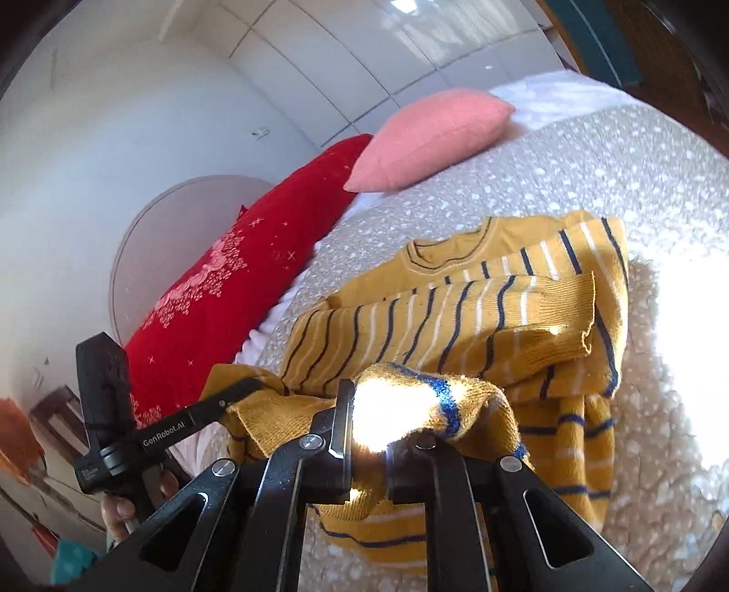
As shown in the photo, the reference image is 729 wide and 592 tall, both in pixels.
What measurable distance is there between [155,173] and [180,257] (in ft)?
1.98

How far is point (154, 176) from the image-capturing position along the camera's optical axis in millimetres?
1192

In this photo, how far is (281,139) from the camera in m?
1.91

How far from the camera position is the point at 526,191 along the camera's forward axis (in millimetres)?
303

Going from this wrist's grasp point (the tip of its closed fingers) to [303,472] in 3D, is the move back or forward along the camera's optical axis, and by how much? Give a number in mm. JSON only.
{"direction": "back", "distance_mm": 62}

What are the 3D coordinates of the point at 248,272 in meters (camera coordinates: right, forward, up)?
(-0.257, 0.614, 0.096)

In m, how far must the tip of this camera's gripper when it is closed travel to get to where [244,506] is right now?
0.08

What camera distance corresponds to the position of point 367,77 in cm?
151.0

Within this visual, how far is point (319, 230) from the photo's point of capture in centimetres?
75.3

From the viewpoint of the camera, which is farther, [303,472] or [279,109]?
[279,109]

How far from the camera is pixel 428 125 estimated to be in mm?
457

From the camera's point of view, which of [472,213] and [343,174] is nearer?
[472,213]

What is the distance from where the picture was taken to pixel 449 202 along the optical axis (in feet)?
1.39

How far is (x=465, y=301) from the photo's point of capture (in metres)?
0.22

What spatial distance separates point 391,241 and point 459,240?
0.609ft

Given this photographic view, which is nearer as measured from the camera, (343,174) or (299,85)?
(343,174)

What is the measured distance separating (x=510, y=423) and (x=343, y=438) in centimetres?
6.4

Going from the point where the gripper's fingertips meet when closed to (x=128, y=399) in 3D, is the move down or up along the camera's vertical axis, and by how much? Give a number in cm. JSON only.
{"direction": "down", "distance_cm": 2.8}

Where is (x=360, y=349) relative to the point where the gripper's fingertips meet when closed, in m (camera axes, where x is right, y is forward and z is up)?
(0.000, 0.164, -0.002)

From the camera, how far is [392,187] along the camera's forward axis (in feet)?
1.94

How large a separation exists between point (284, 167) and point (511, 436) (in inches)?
88.67

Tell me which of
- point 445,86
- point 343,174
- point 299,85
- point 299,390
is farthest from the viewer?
point 299,85

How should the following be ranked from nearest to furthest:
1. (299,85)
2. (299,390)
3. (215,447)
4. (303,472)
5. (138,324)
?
(303,472), (299,390), (215,447), (138,324), (299,85)

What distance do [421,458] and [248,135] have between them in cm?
230.0

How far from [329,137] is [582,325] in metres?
2.49

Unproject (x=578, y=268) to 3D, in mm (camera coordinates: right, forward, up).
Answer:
(169, 166, 35)

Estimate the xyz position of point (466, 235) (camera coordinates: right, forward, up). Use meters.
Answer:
(0.129, 0.313, 0.094)
